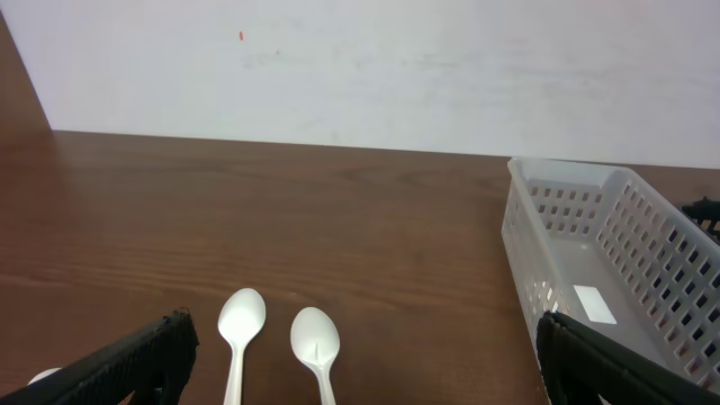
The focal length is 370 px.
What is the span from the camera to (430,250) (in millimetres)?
393

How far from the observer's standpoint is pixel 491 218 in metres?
0.451

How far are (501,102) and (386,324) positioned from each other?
40.6cm

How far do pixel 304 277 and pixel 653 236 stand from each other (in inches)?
12.18

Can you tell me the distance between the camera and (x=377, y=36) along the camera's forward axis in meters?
0.511

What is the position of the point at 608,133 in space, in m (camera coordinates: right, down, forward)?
(0.391, -0.111, 0.578)

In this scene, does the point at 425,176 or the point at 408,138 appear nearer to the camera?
the point at 425,176

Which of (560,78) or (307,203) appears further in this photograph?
(560,78)

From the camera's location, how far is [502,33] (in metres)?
0.502

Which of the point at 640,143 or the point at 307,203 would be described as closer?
the point at 307,203

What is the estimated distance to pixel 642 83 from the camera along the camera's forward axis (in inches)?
21.02

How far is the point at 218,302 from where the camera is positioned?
0.316m

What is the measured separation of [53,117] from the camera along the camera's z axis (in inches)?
23.83

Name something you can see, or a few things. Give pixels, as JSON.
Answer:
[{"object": "clear basket", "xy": [609, 259]}]

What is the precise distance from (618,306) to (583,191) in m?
0.113

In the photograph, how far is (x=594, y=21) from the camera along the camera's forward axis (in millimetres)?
491

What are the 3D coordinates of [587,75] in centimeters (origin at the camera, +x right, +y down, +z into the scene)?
(32.8, -18.6, 53.0)

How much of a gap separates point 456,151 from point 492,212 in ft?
0.552
